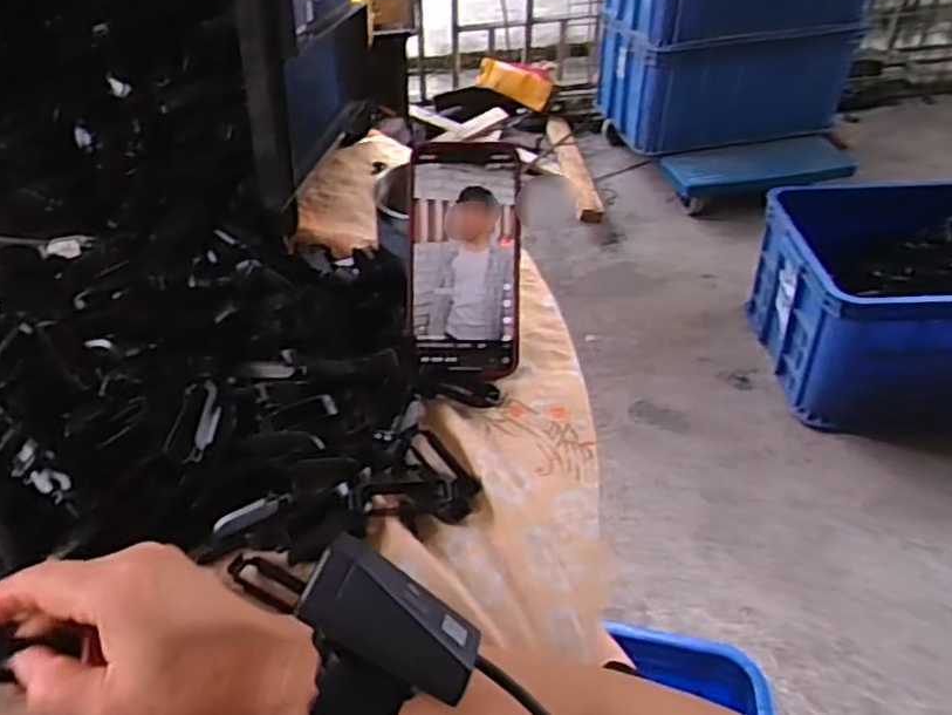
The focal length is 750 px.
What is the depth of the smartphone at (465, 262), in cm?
52.2
